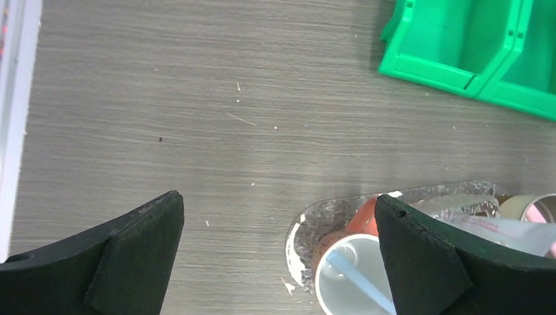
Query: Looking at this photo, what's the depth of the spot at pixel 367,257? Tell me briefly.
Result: About 317 millimetres from the camera.
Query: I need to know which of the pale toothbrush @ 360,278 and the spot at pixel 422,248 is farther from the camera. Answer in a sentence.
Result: The pale toothbrush @ 360,278 is farther.
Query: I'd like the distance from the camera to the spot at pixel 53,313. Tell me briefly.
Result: Estimated at 66 millimetres.
